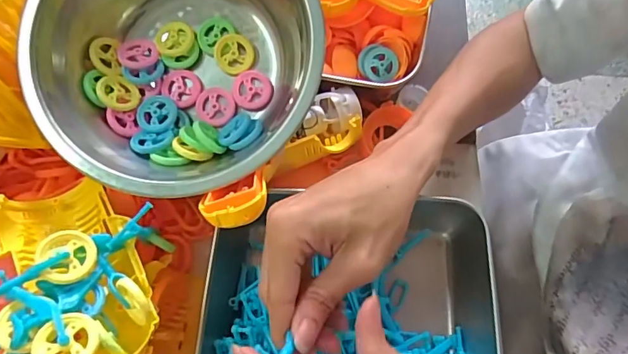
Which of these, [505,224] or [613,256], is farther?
[505,224]

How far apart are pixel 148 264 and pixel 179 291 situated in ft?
0.171

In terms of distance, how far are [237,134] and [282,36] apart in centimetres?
8.2

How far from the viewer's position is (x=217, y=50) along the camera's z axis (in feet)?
1.184

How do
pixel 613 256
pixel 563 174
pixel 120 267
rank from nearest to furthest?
pixel 120 267, pixel 613 256, pixel 563 174

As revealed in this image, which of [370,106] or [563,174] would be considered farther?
[563,174]

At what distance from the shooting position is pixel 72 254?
279 mm

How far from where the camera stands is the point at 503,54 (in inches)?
14.31

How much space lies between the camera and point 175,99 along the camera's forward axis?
36.5cm

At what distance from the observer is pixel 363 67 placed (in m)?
0.389

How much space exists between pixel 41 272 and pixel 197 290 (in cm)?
11.9

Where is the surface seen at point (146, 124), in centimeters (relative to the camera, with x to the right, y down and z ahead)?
(-12.4, -4.0, 35.5)

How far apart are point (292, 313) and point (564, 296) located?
9.66 inches

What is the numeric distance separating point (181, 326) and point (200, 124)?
0.148m

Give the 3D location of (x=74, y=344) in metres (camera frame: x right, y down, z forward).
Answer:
(-0.122, 0.085, 0.249)

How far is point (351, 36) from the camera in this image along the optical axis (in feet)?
1.305

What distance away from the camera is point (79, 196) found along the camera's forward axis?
33.5 cm

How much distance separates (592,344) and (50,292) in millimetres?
361

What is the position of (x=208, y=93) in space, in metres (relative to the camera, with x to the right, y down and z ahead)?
(-0.080, -0.064, 0.362)

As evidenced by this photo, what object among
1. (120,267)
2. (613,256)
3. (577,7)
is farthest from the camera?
(613,256)

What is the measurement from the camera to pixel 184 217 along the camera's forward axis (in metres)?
0.366

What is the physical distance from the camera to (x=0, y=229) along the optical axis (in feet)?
0.999

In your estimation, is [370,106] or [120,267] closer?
[120,267]
